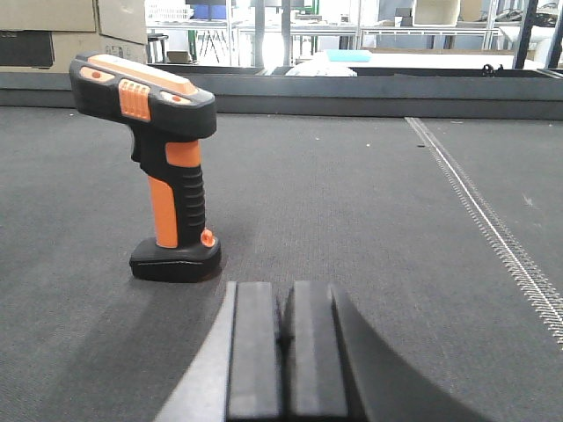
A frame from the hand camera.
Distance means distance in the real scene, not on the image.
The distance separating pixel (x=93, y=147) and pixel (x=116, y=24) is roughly 42 cm.
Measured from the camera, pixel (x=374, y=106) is 91 cm away.
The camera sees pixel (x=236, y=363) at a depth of 8 cm.
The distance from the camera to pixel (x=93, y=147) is 72 cm.
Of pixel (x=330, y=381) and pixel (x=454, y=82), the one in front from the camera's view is pixel (x=330, y=381).
